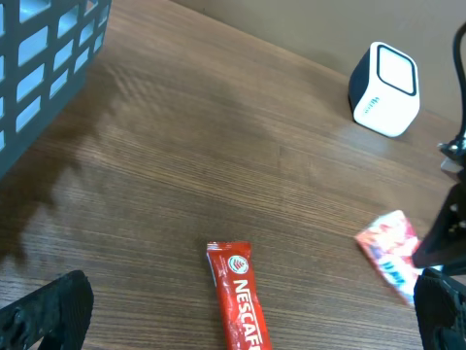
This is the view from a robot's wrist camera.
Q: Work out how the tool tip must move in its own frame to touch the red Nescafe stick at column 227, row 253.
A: left by 0.7 inches, down by 2.9 inches and forward by 4.1 inches
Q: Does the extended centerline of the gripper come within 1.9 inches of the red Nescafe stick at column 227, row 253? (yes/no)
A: no
